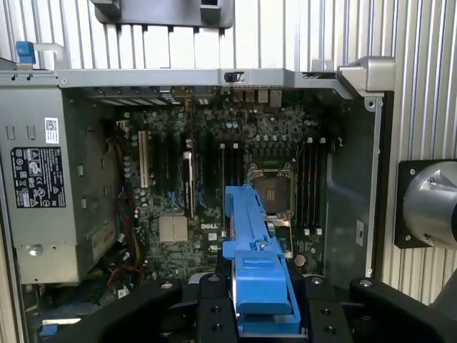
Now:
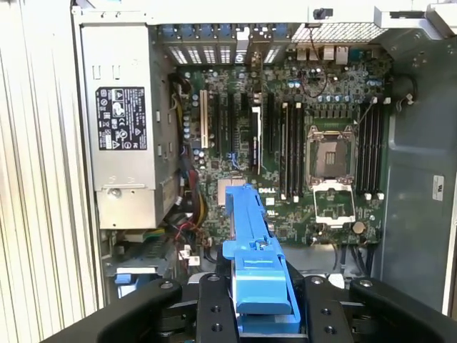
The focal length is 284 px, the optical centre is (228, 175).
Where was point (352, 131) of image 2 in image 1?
[291, 168]
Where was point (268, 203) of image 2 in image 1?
[210, 238]
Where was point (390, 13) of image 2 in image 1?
[303, 73]
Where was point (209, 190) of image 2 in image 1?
[152, 226]
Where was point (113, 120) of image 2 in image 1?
[30, 179]
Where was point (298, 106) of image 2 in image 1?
[235, 147]
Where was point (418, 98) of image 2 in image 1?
[346, 142]
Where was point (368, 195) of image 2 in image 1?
[307, 230]
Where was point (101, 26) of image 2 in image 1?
[12, 88]
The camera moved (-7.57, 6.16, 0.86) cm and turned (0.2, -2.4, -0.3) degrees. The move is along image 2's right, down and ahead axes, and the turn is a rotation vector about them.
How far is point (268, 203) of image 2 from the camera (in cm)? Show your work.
Match in image 1: (210, 238)
Lens distortion: small
Corrected for the turn = (210, 238) rotated by (-0.2, 2.4, 0.3) degrees = (222, 239)
Parallax in x = 222 − 268 = -46 px
Pixels from centre = 222 − 228 = -6 px
Depth = (focal length × move right − pixels from centre × move ahead) ÷ parallax = (284 × (-7.57) − (-6) × 0.86) ÷ (-46) = (-2149.88 − (-5.16)) ÷ (-46) = -2144.72 ÷ (-46) = 46.6 cm
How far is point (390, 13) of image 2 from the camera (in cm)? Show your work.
Match in image 1: (303, 73)
Lens distortion: small
Corrected for the turn = (303, 73) rotated by (-0.2, 2.4, 0.3) degrees = (316, 73)
Parallax in x = 316 − 390 = -74 px
Pixels from centre = 316 − 228 = 88 px
Depth = (focal length × move right − pixels from centre × move ahead) ÷ parallax = (284 × (-7.57) − 88 × 0.86) ÷ (-74) = (-2149.88 − 75.68) ÷ (-74) = -2225.56 ÷ (-74) = 30.1 cm
